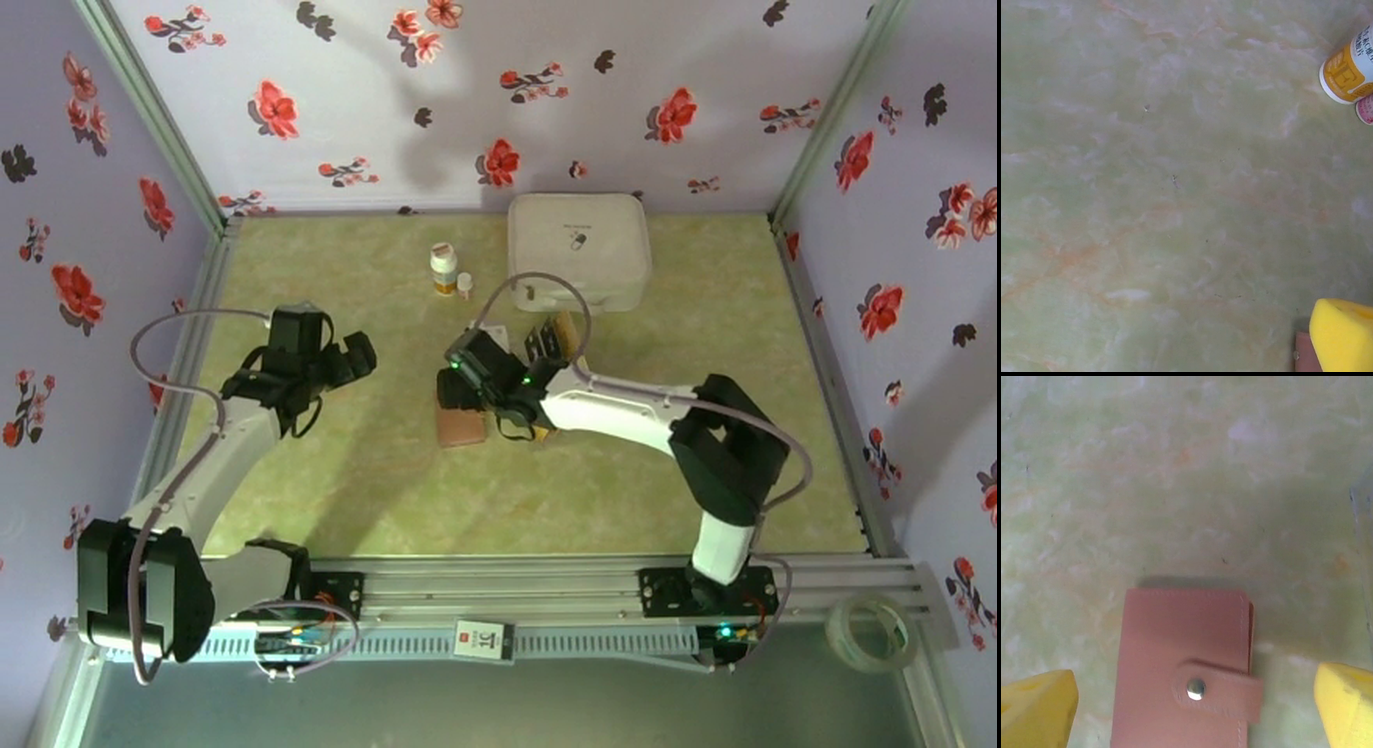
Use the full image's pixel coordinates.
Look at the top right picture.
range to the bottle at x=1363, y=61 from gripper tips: 27.7 cm
